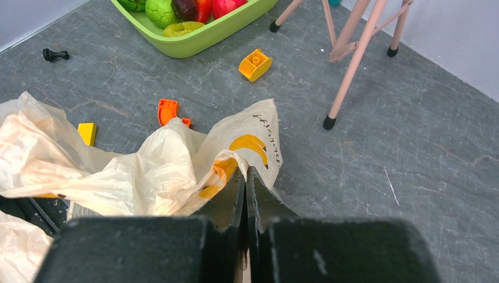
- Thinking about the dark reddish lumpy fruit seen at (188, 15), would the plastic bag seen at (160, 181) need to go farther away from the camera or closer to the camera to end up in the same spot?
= farther
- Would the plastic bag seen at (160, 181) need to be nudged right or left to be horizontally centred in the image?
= right
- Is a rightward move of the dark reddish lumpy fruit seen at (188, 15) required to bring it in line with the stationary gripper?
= yes
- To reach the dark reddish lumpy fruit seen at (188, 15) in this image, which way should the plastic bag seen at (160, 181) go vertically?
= up
